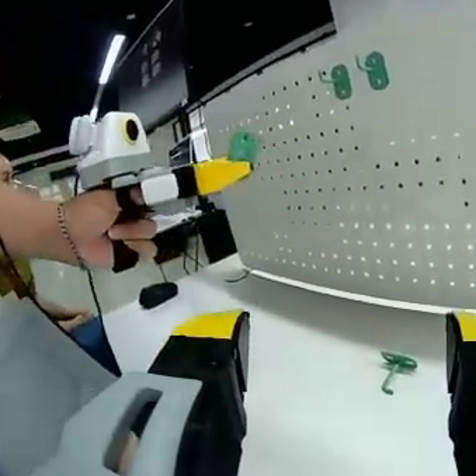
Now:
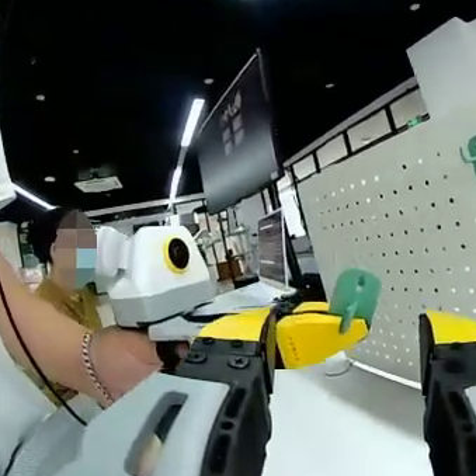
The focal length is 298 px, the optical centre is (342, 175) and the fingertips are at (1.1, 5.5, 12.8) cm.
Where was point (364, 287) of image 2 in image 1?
[247, 141]
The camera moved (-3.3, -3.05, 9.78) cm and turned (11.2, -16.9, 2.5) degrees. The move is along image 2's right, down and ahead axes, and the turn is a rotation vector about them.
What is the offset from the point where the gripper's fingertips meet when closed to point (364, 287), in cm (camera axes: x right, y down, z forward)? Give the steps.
Match in image 1: (247, 141)
Lens distortion: too large to triangulate
Depth by eye ≈ 15.2 cm
Right of the camera ≈ 1.2 cm
Down from the camera ≈ 6.0 cm
Offset = (right, down, depth) - fingertips = (1.2, 6.0, 15.2) - (1.1, 5.5, 12.8) = (0.1, 0.5, 2.4) cm
Would the fingertips close on that exact spot? no
